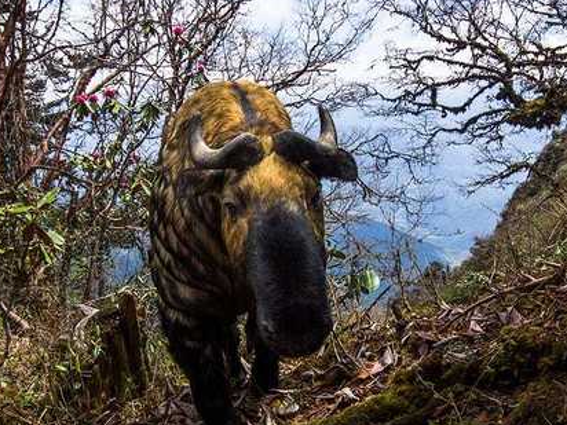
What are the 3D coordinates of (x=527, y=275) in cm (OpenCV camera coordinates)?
(156, 40, 407)

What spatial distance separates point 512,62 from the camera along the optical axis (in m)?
15.3

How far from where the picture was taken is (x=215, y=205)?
3.49m

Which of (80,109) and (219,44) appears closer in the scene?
(80,109)

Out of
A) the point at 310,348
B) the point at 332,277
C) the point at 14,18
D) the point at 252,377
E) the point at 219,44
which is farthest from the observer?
the point at 219,44

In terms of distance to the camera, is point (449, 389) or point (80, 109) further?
point (80, 109)

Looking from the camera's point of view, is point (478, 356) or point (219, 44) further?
point (219, 44)

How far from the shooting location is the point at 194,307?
12.4 feet

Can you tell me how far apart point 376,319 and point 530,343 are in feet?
8.32

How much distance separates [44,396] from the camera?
478 centimetres

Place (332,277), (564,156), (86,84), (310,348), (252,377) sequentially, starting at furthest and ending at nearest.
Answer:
(564,156) → (86,84) → (332,277) → (252,377) → (310,348)

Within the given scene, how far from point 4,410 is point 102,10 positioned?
28.5ft

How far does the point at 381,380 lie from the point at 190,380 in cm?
111

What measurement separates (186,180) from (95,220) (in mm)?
5758

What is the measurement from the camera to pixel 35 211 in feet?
16.9

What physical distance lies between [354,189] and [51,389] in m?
10.4

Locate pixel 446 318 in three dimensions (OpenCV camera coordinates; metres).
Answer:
(1.04, 0.67, 4.07)

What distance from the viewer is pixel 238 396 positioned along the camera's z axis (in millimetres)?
4427

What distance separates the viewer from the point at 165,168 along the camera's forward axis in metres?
4.30

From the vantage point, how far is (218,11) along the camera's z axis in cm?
1269

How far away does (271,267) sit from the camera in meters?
2.82

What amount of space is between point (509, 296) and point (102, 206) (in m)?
6.87

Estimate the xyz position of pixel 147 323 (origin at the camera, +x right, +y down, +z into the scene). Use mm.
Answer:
(-1476, 1218, 7130)
